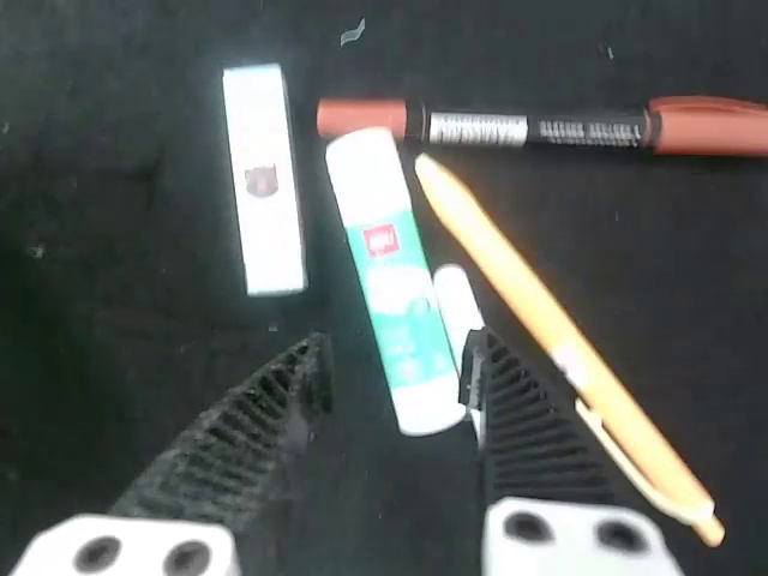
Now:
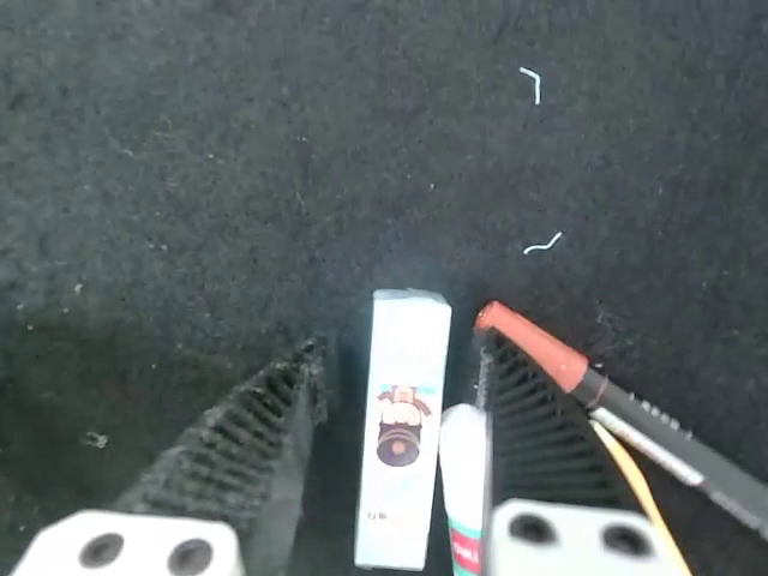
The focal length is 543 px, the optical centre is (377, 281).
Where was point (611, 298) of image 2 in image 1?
[414, 67]
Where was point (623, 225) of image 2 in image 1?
[409, 10]
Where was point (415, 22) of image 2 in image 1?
out of view
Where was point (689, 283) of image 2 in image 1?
[469, 46]
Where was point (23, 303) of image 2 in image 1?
out of view
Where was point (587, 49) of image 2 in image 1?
out of view
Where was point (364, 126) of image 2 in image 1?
out of view
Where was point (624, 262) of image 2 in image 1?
[417, 38]
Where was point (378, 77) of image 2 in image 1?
out of view
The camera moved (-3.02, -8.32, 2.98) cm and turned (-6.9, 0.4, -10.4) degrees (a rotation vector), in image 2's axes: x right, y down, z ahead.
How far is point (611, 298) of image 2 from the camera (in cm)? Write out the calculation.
In image 1: (414, 67)
Lens distortion: small
Corrected for the turn = (414, 67) rotated by (6.9, -0.4, 10.4) degrees = (458, -1)
Disparity in y = -1 − 298 = -299 px
Pixels from centre = -1 − 281 = -282 px
Depth = (focal length × move down − pixels from centre × move ahead) / disparity = (543 × (-8.32) − (-282) × 2.98) / (-299) = (-4517.76 − (-840.36)) / (-299) = -3677.4 / (-299) = 12.3 cm
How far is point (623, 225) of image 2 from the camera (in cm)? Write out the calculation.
In image 1: (409, 10)
Lens distortion: small
Corrected for the turn = (409, 10) rotated by (6.9, -0.4, 10.4) degrees = (465, -66)
Disparity in y = -66 − 225 = -291 px
Pixels from centre = -66 − 281 = -347 px
Depth = (focal length × move down − pixels from centre × move ahead) / disparity = (543 × (-8.32) − (-347) × 2.98) / (-291) = (-4517.76 − (-1034.06)) / (-291) = -3483.7 / (-291) = 12.0 cm
